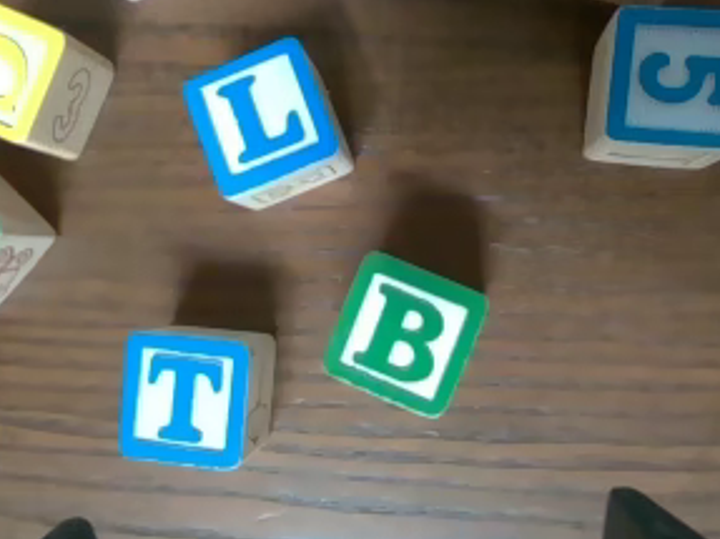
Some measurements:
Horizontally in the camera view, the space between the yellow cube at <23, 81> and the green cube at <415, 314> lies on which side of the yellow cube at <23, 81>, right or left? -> right
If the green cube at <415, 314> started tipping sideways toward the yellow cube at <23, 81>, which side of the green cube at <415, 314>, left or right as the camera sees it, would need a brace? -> left
